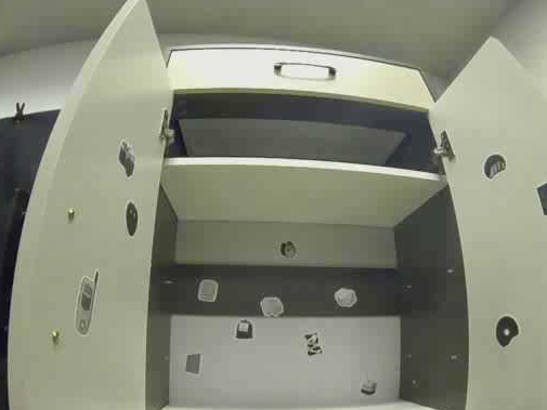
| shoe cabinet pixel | [294, 190] |
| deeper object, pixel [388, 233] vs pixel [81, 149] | Pixel [388, 233]. |
